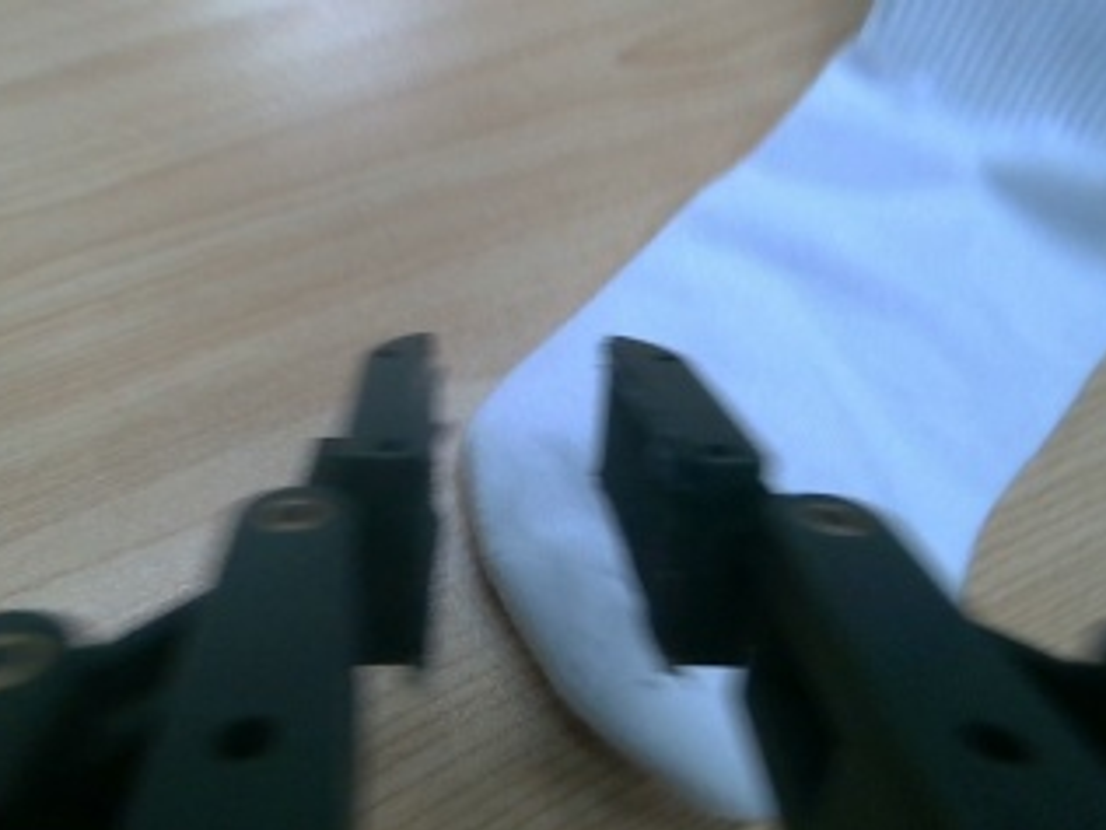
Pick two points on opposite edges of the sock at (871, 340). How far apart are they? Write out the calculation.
Real size ~ 8.1 cm
Edge pixels: (701, 194), (1020, 468)
Size in pixels = sqrt((1020 - 701)**2 + (468 - 194)**2) = 421 px
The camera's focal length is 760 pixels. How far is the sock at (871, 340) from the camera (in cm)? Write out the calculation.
Depth = focal length * real size / size in pixels = 760 * 8.1 / 421 = 14.6 cm
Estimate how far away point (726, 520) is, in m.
0.081
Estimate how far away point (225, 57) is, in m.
0.170
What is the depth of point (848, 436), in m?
0.139
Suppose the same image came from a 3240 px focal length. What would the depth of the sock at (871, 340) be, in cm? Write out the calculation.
Depth = focal length * real size / size in pixels = 3240 * 8.1 / 421 = 62.3 cm
